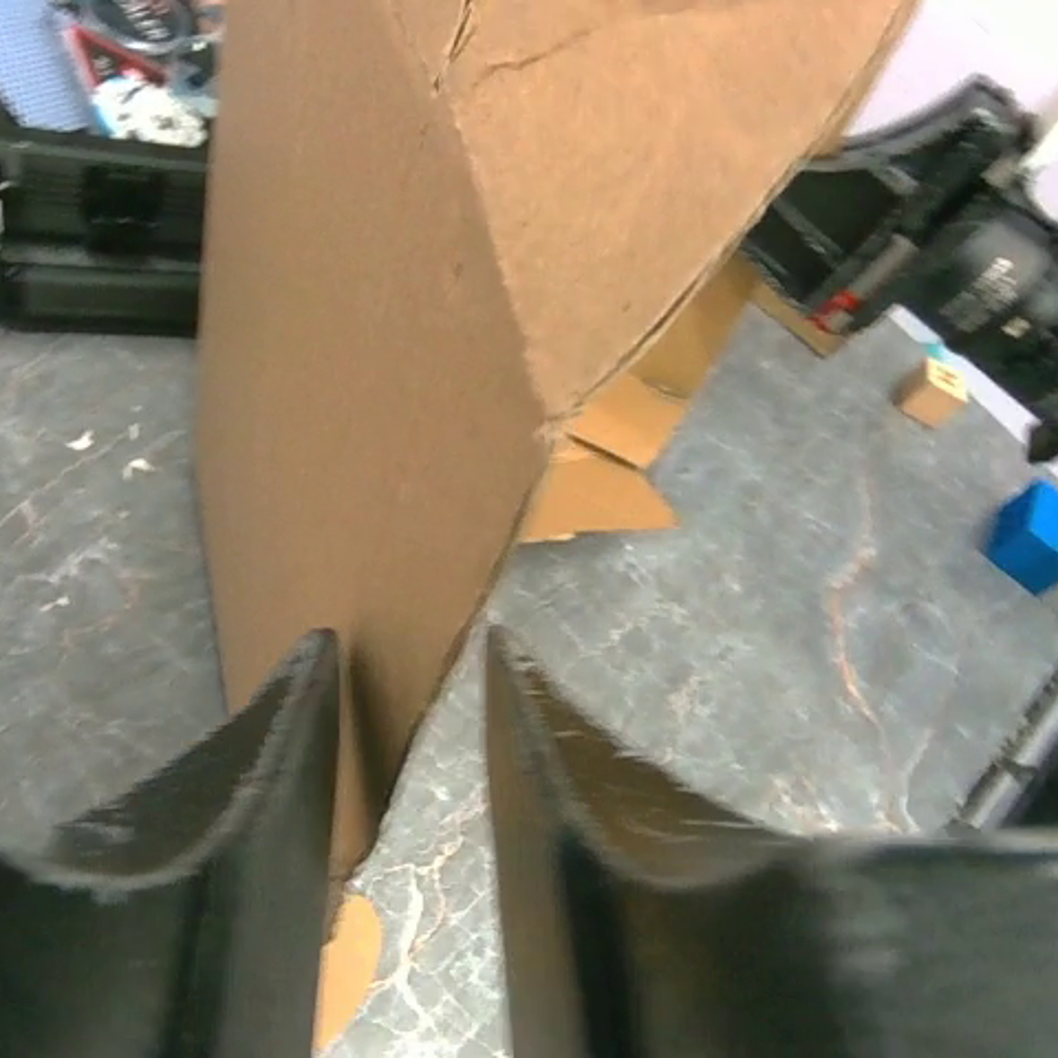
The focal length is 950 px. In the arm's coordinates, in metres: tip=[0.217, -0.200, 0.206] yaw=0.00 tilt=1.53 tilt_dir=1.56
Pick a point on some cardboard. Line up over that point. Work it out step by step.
Cardboard: pixel (501, 166)
Where the gripper would land: (410, 651)
Error right in the image ≈ -0.013 m (as if seen from straight overhead; perspective puts the point's pixel right of the landing spot)
Error up in the image ≈ 0.023 m
Image right, in the arm's axes = (cos(yaw), sin(yaw)) = (cos(0.00), sin(0.00)) = (1.000, 0.000)
Image up, in the arm's axes = (-sin(yaw), cos(yaw)) = (0.000, 1.000)
Move = error right * image right + error up * image up = -0.013 * (1.000, 0.000) + 0.023 * (0.000, 1.000) = (-0.013, 0.023) m
New position = tip + move = (0.217, -0.200) + (-0.013, 0.023) = (0.204, -0.177) m
Distance to move = sqrt((-0.013)^2 + 0.023^2) = 0.026 m
Lined up to begin with (within 0.02 m)? 0.026 >= 0.02, so no
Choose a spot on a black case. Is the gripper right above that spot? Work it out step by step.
Black case: pixel (67, 208)
Where the gripper would land: (410, 651)
Error right in the image ≈ -0.105 m
Error up in the image ≈ 0.288 m
Image right, in the arm's axes = (cos(yaw), sin(yaw)) = (cos(0.00), sin(0.00)) = (1.000, 0.000)
Image up, in the arm's axes = (-sin(yaw), cos(yaw)) = (0.000, 1.000)
Move = error right * image right + error up * image up = -0.105 * (1.000, 0.000) + 0.288 * (0.000, 1.000) = (-0.105, 0.288) m
New position = tip + move = (0.217, -0.200) + (-0.105, 0.288) = (0.112, 0.088) m
Distance to move = sqrt((-0.105)^2 + 0.288^2) = 0.307 m
Lined up (within 0.02 m)? 0.307 >= 0.02, so no
